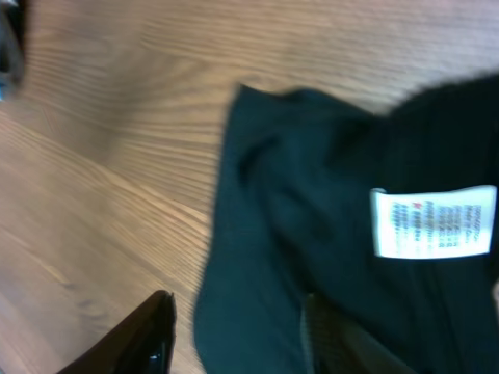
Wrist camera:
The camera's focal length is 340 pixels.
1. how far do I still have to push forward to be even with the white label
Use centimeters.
8.6
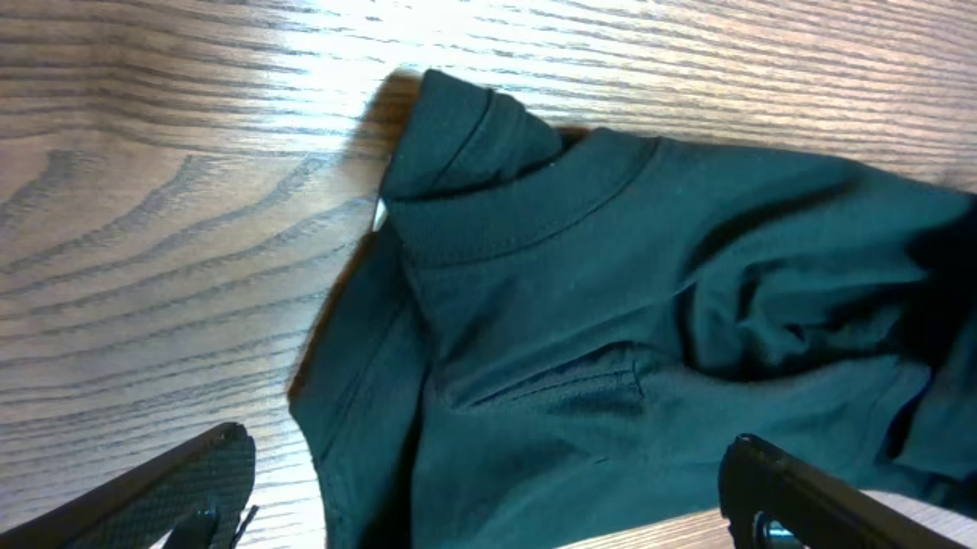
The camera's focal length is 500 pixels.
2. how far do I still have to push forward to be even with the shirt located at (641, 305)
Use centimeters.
10.9
